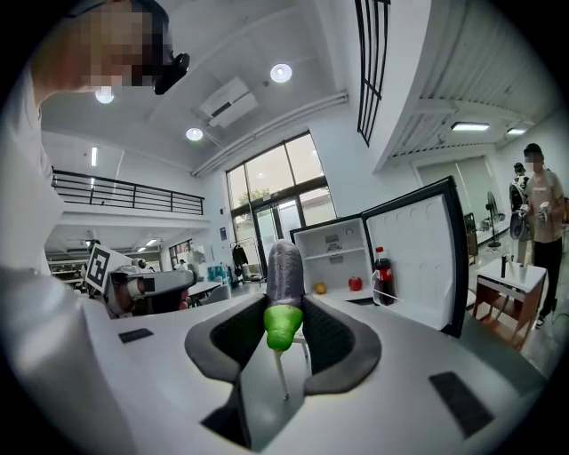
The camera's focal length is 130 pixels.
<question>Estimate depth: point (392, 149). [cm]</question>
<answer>189.7cm</answer>
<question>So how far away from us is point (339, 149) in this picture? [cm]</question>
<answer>322.6cm</answer>
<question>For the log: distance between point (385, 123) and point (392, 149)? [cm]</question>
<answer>59.3cm</answer>
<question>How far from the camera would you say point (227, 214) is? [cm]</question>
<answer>456.6cm</answer>
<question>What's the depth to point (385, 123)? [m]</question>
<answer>1.516m</answer>
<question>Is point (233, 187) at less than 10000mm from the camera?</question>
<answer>Yes</answer>
